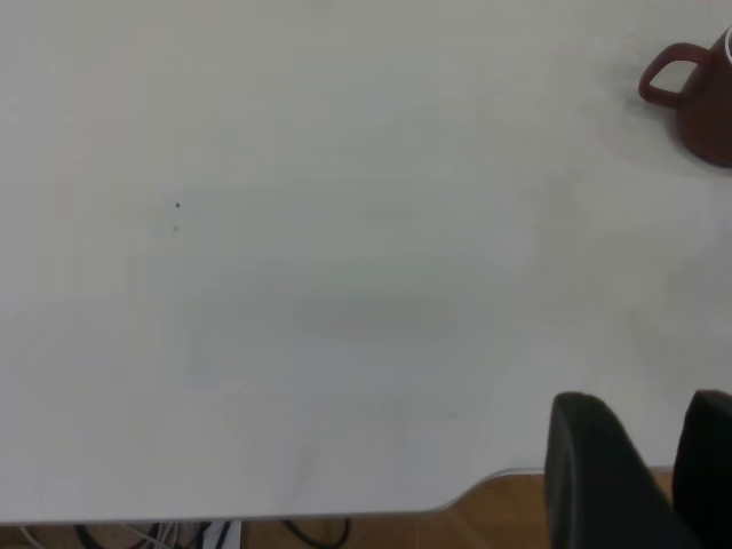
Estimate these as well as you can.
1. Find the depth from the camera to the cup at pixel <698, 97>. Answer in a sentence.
From the lens, the cup at pixel <698, 97> is about 54.2 centimetres away.
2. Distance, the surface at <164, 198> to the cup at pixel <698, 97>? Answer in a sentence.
Measured in 3D, the distance from the surface at <164, 198> to the cup at pixel <698, 97> is 42.4 centimetres.
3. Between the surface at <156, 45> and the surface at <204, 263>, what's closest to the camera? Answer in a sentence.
Weighing the surface at <156, 45> against the surface at <204, 263> for camera distance, the nearer is the surface at <204, 263>.
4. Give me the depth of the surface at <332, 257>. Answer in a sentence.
Along the camera's viewing axis, the surface at <332, 257> is 53.9 centimetres out.
